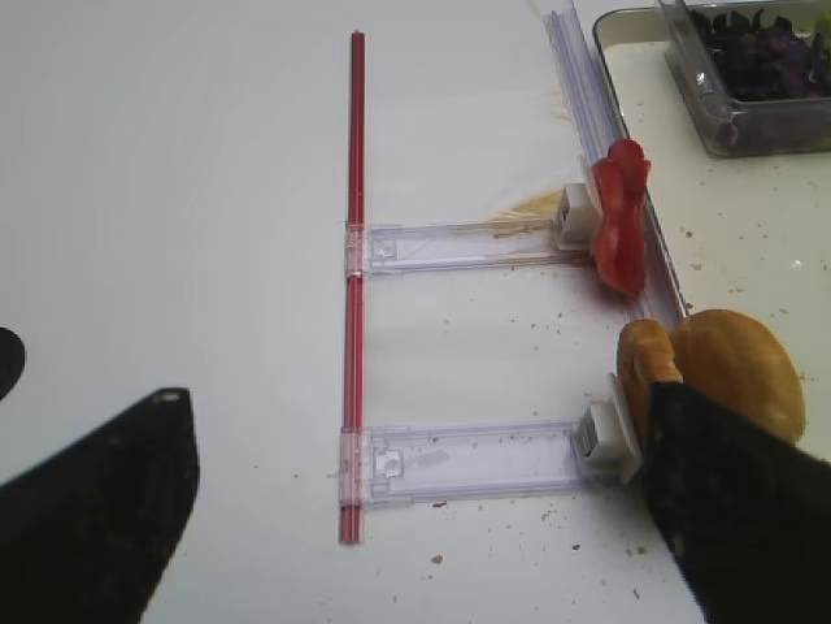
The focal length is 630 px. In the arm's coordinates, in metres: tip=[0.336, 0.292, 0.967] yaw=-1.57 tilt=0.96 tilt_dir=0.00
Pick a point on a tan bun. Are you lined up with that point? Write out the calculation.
Tan bun: at (731, 358)
Spot straight below the gripper: (415, 596)
Offset right in the image ≈ 0.132 m
Offset up in the image ≈ 0.077 m
Image right, in the arm's axes = (cos(yaw), sin(yaw)) = (cos(-1.57), sin(-1.57)) = (0.001, -1.000)
Image up, in the arm's axes = (-sin(yaw), cos(yaw)) = (1.000, 0.001)
Move = offset right · image right + offset up · image up = 0.132 · (0.001, -1.000) + 0.077 · (1.000, 0.001) = (0.077, -0.132) m
Target = tip + move = (0.336, 0.292) + (0.077, -0.132) = (0.413, 0.160) m
Distance to move = √(0.077² + (-0.132)²) = 0.153 m
Lined up (within 0.02 m)? 0.153 ≥ 0.02, so no
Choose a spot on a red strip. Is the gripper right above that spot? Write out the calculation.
Red strip: at (353, 358)
Spot straight below the gripper: (415, 596)
Offset right in the image ≈ -0.034 m
Offset up in the image ≈ 0.123 m
Image right, in the arm's axes = (cos(yaw), sin(yaw)) = (cos(-1.57), sin(-1.57)) = (0.001, -1.000)
Image up, in the arm's axes = (-sin(yaw), cos(yaw)) = (1.000, 0.001)
Move = offset right · image right + offset up · image up = -0.034 · (0.001, -1.000) + 0.123 · (1.000, 0.001) = (0.123, 0.034) m
Target = tip + move = (0.336, 0.292) + (0.123, 0.034) = (0.459, 0.326) m
Distance to move = √(0.123² + 0.034²) = 0.128 m
Lined up (within 0.02 m)? 0.128 ≥ 0.02, so no
